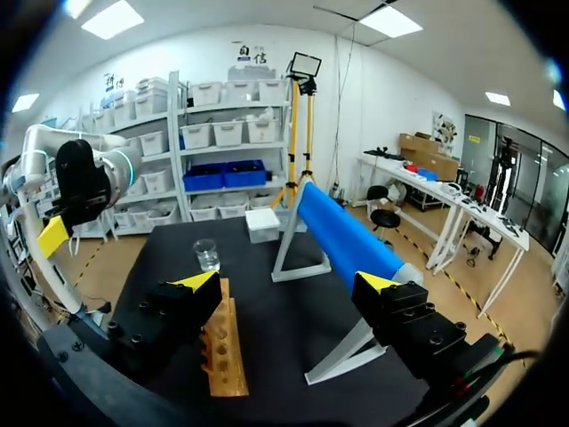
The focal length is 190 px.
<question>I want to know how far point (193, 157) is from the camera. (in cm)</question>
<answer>209.9 cm</answer>
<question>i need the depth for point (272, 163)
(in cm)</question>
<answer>240.4 cm</answer>
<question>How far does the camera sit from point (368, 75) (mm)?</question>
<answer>2172 mm</answer>
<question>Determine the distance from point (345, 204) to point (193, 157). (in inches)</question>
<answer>88.6 in</answer>
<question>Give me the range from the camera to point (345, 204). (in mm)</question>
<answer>2775 mm</answer>
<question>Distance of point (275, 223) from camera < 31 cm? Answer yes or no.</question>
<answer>no</answer>
